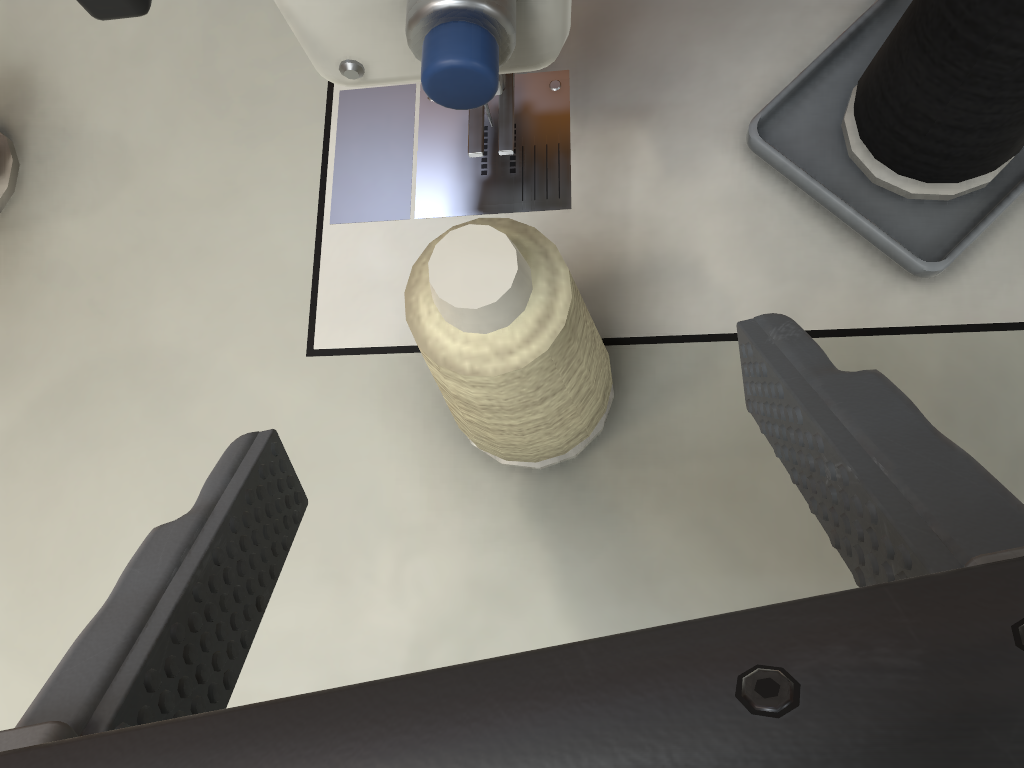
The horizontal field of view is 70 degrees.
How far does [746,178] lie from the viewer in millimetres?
285

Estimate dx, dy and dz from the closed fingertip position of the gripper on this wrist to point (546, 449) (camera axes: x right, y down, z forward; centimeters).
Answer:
(1.2, 1.5, 9.1)

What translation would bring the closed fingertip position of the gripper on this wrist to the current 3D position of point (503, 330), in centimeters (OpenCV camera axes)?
(-0.2, -2.0, 2.1)

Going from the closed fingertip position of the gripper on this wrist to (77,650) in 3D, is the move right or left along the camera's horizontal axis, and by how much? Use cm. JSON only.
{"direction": "left", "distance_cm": 6.0}

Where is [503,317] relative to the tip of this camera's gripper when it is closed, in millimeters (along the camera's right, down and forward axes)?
(-2, -22, 17)

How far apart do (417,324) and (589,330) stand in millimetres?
53

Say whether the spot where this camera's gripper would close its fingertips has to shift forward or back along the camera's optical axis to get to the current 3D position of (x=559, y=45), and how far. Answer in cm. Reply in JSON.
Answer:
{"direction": "forward", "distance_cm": 4.6}

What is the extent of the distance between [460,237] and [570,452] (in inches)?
4.61

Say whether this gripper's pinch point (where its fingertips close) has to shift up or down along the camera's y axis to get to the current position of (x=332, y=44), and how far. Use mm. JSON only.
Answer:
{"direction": "up", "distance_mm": 98}

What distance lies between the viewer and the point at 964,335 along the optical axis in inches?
10.18

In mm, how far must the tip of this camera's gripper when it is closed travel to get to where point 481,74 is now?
77

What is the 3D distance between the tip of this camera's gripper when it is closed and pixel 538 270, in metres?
0.04

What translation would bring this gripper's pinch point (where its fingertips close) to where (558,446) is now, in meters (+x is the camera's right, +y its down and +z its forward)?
(0.016, 0.014, 0.092)

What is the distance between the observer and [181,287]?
310mm

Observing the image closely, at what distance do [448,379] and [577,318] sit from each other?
37mm

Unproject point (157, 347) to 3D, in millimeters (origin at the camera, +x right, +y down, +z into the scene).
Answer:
(-149, -15, 305)

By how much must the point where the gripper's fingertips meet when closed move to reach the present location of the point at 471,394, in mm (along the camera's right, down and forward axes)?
(-10, -4, 40)

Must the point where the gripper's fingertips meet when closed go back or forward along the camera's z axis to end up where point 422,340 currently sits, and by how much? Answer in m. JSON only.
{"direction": "forward", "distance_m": 0.028}

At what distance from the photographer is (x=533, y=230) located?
18.5 cm

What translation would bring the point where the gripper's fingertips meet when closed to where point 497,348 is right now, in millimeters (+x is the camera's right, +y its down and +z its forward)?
(-3, -15, 22)
